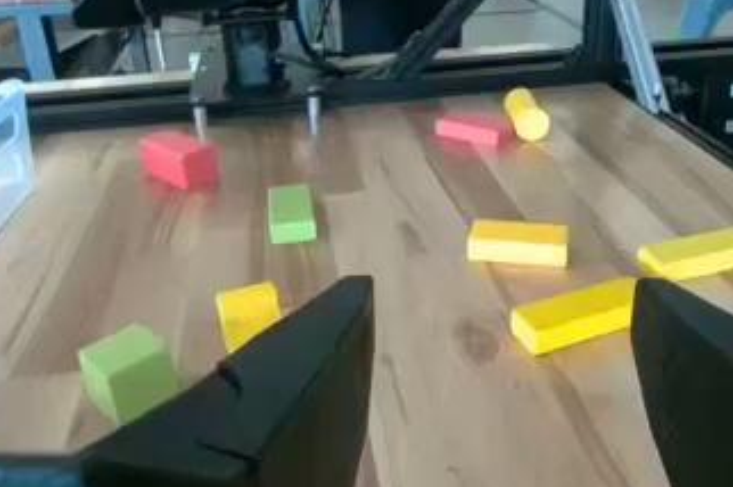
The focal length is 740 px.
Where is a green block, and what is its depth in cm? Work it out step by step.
Location: (128, 369)
Edge pixels: (90, 393), (167, 354)
Apparent size = √((167 − 90)² + (393 − 354)²) = 86 px
Actual size ≈ 3.8 cm
Distance from the camera = focal length × actual size / apparent size = 740 × 3.8 / 86 = 32.7 cm
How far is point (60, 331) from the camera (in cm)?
40.4
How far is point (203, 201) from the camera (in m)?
0.55
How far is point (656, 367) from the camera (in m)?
0.10
